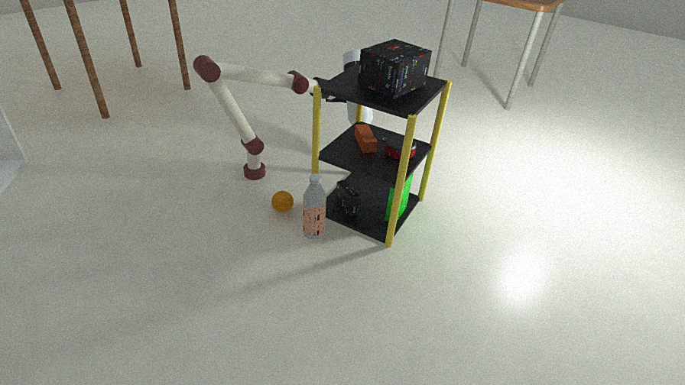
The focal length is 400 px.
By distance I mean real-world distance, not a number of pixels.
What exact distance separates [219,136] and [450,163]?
0.872 metres

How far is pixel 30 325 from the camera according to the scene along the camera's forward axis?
0.870 m

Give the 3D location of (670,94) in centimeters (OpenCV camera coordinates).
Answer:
(176.7, -53.0, 218.3)

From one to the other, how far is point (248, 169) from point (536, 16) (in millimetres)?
1303

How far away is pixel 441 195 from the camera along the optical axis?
1.330m

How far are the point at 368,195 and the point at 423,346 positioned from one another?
0.525 metres

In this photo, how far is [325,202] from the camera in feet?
3.524

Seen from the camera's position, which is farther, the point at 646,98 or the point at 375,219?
the point at 646,98

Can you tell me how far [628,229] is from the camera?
4.123ft

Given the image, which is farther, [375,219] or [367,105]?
[375,219]

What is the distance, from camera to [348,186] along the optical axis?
1.198 metres

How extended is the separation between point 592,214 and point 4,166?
188.1 centimetres

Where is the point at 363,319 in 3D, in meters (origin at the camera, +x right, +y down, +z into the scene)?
(0.049, 0.294, 0.936)

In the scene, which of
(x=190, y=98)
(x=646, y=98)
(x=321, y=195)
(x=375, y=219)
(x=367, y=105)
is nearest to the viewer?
(x=367, y=105)

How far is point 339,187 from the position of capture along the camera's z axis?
1210mm

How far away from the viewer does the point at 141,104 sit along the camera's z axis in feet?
5.567

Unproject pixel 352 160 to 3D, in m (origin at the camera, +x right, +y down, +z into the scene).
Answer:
(0.026, -0.087, 1.088)

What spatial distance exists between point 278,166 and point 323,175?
161mm

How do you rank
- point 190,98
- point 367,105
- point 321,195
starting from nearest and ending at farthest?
point 367,105 → point 321,195 → point 190,98

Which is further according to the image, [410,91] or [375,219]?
[375,219]

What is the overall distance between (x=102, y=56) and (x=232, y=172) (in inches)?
50.50

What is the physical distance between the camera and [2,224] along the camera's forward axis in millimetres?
1097

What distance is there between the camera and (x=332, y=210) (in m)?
1.217
